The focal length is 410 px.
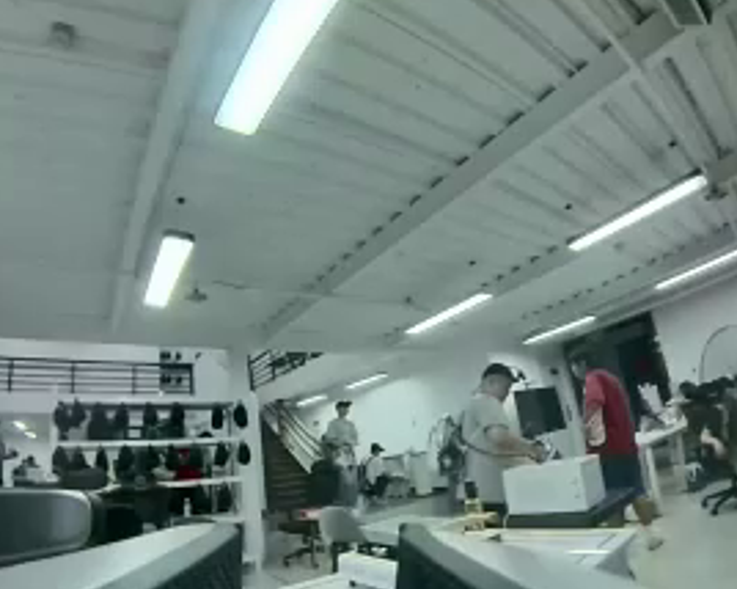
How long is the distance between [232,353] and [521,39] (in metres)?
4.281

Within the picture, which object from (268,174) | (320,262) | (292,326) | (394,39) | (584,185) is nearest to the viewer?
(394,39)

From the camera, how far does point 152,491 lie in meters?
3.108

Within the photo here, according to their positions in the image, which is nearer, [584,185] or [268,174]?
[268,174]

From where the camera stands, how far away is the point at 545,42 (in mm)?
1981

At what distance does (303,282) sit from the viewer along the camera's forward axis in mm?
4232

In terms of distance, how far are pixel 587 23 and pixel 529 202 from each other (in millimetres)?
1708

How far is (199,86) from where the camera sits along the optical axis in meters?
1.860

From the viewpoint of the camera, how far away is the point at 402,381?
537.6 cm

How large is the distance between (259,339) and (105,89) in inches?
142.71

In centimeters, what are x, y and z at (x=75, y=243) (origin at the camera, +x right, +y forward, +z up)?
(-227.4, 273.9, 43.1)

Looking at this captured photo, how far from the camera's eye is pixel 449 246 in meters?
3.978

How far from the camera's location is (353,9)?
65.59 inches

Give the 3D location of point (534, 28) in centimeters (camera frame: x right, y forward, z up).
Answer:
(87.7, 189.2, 136.5)

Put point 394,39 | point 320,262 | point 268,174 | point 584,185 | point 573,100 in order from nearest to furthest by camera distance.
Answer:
point 394,39, point 573,100, point 268,174, point 584,185, point 320,262

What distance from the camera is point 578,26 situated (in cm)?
188.9

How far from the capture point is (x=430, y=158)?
9.079 ft

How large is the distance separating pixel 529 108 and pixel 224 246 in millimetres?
2503

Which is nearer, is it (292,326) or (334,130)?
(334,130)

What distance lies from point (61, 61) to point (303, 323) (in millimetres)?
3817

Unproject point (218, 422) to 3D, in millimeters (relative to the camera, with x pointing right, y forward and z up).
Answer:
(-1574, 4022, -1354)

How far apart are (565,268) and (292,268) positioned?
3.112m

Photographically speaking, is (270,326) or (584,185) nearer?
(584,185)
